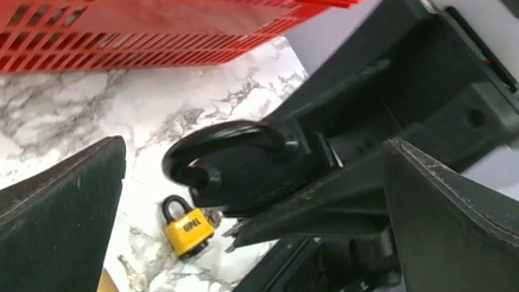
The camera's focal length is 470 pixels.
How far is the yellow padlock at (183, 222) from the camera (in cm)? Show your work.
True size ~ 7.0 cm
Edges: (169, 196), (200, 251)
Size in pixels = sqrt((200 - 169)**2 + (251 - 196)**2) = 63 px
Distance from the camera = focal length * true size / size in pixels = 470 * 7.0 / 63 = 52.2 cm
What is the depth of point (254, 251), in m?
0.599
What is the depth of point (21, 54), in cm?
42.6
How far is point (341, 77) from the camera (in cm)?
21.3
